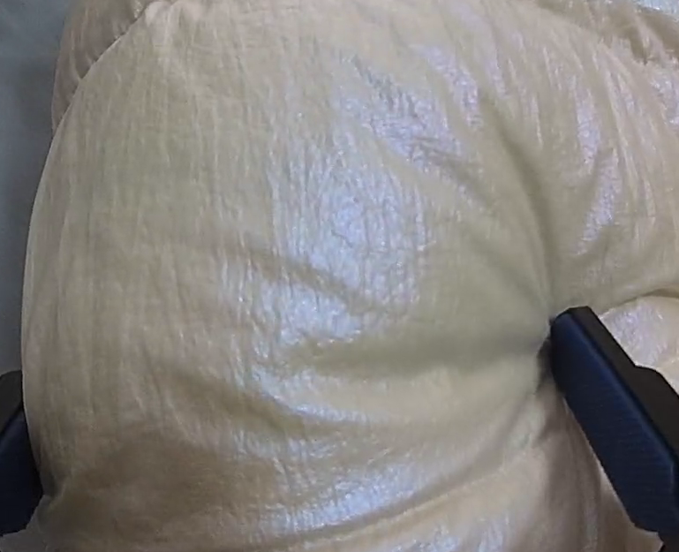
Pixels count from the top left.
Q: What's the distance from my viewpoint to the surface at (208, 439)?
Options: 5.8 inches | 2.9 inches
A: 2.9 inches
Q: How distant is the surface at (221, 505) from the surface at (283, 354)?
Options: 1.0 inches | 1.7 inches | 0.5 inches | 3.1 inches
A: 1.0 inches
Q: Now find how far the surface at (167, 472) is from the surface at (314, 341).
Options: 0.6 inches | 1.2 inches | 0.1 inches | 0.3 inches
A: 1.2 inches
Q: Work out how far the surface at (314, 341) is from the camera's viewpoint.
Options: 4.5 inches | 3.0 inches
A: 3.0 inches
Q: Quick one: depth of the surface at (221, 505)?
Options: 6.0 inches | 2.9 inches | 4.2 inches
A: 2.9 inches
Q: Using depth, how far is the surface at (667, 413) from the surface at (343, 442)?
Options: 3.0 inches | 2.1 inches
A: 2.1 inches
Q: what depth is the surface at (343, 442) at
Options: 26.3 inches | 3.0 inches | 6.2 inches | 12.7 inches
A: 3.0 inches
